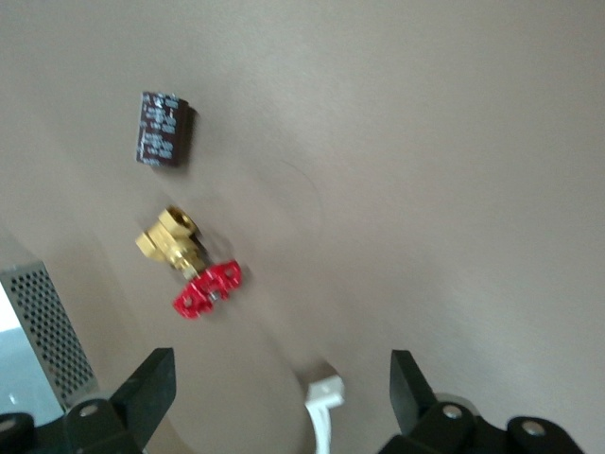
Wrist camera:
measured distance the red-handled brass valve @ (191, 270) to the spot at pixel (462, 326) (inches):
7.8
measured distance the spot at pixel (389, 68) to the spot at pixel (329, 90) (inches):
1.7
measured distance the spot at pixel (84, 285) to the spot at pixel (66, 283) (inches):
0.6
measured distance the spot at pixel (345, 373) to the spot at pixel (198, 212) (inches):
6.4
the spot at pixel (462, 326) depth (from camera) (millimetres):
266
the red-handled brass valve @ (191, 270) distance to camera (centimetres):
24.8
